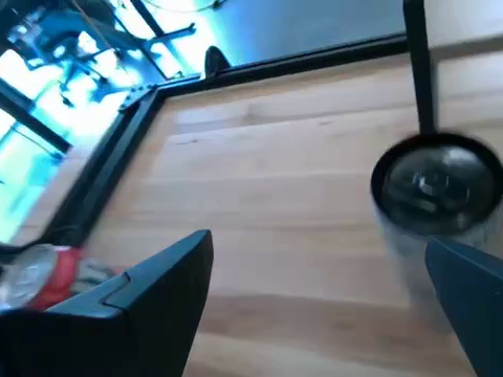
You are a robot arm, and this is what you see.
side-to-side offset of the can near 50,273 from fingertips 0.200 meters to the left.
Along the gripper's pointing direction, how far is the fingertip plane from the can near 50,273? 0.124 meters.
